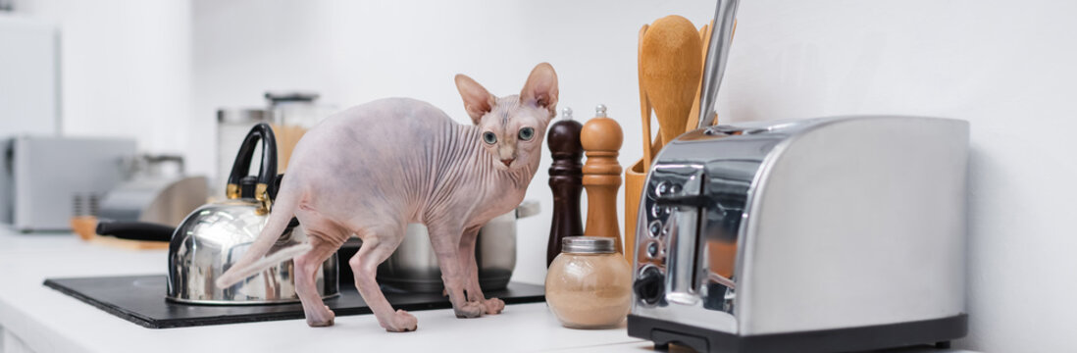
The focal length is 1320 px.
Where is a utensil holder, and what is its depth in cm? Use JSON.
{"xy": [633, 203], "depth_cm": 151.4}
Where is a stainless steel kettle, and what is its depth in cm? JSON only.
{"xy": [236, 237], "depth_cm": 166.7}
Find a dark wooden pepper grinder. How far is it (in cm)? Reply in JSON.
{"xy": [564, 180], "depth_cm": 160.3}
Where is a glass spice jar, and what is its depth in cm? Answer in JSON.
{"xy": [589, 283], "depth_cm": 141.2}
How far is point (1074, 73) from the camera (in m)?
1.285
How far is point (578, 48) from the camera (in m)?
1.877
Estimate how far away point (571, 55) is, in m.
1.892
